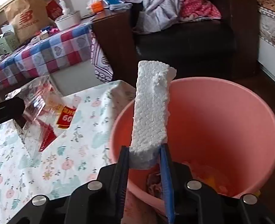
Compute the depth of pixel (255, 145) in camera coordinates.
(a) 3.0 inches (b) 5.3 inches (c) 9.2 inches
(c)
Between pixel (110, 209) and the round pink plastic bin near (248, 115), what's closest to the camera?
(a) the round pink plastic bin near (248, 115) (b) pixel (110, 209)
(b)
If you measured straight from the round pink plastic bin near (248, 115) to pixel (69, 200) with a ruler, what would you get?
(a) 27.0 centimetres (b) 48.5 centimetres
(a)
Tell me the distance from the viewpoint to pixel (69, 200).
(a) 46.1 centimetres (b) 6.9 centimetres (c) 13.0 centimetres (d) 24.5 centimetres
(b)
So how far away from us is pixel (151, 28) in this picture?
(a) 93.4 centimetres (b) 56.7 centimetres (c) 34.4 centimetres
(a)
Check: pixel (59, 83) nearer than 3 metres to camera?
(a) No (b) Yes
(b)
